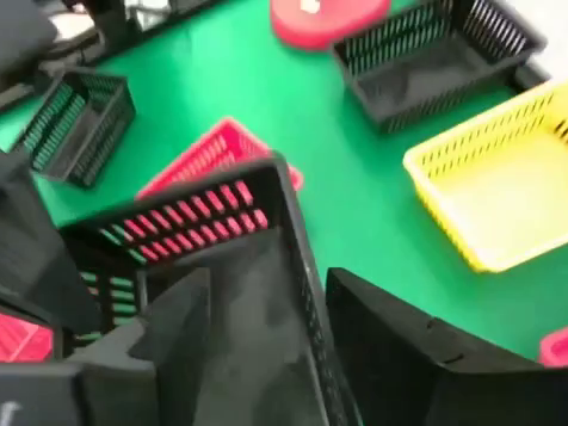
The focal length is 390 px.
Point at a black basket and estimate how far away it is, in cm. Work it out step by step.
Location: (71, 136)
Endpoints: (47, 175), (108, 76)
Apparent size = √((108 − 47)² + (175 − 76)²) = 116 px
True size ≈ 14.8 cm
Distance from the camera = focal length × true size ÷ apparent size = 390 × 14.8 ÷ 116 = 49.8 cm
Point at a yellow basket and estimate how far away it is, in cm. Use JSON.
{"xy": [511, 173], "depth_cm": 33.0}
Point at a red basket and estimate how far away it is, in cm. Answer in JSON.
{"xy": [2, 339], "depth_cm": 39.2}
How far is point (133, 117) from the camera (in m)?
0.490
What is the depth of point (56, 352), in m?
0.164
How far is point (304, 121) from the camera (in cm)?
41.7
